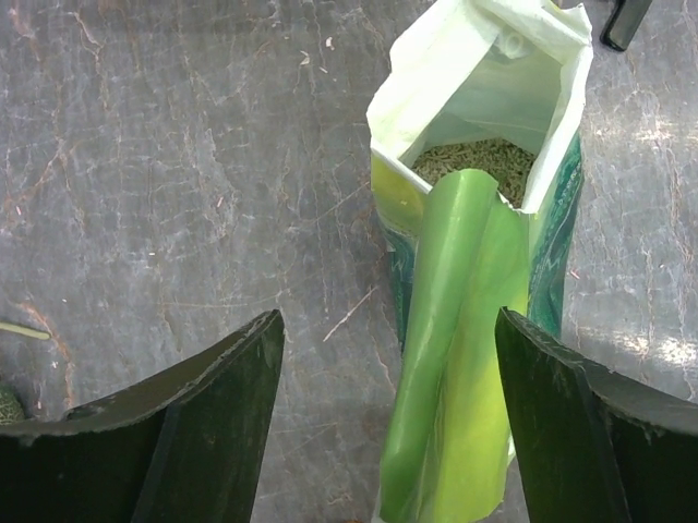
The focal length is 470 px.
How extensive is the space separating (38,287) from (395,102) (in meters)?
0.454

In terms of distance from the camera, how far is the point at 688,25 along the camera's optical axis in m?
0.333

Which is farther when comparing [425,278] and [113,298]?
[113,298]

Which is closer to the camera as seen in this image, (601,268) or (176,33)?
(601,268)

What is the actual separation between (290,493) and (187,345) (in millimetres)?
167

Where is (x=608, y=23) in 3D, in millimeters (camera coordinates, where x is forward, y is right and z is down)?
(347, 202, -187)

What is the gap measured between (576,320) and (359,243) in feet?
0.630

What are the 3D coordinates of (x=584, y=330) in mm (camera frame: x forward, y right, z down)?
(368, 193, 57)

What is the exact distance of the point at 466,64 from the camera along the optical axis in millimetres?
181

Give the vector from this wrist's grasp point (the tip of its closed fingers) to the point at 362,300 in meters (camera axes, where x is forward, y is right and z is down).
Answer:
(0.262, -0.001, 0.015)

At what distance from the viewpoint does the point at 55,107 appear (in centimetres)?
46.8

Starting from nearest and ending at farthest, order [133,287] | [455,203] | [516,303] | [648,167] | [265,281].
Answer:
1. [455,203]
2. [516,303]
3. [648,167]
4. [265,281]
5. [133,287]

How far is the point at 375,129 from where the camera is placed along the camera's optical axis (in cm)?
16.8

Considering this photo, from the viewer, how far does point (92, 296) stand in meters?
0.474

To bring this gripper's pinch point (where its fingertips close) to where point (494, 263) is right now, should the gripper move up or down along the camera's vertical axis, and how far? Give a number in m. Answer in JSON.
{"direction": "up", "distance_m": 0.018}

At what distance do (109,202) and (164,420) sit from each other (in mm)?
440

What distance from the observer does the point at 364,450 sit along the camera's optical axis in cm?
42.1

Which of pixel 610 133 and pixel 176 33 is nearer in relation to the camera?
pixel 610 133

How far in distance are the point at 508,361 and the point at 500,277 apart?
0.032 metres

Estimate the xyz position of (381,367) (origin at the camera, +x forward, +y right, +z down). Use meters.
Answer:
(0.411, 0.029, 0.093)

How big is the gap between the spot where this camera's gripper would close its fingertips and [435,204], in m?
0.042

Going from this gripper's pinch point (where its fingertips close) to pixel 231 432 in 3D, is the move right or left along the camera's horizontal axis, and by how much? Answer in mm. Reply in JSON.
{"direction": "left", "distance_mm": 38}

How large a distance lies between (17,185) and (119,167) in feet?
0.362

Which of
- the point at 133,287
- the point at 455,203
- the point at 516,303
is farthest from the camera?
the point at 133,287

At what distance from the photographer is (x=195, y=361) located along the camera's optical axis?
0.347 feet

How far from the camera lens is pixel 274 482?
1.456ft

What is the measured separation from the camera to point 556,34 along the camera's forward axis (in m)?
0.162
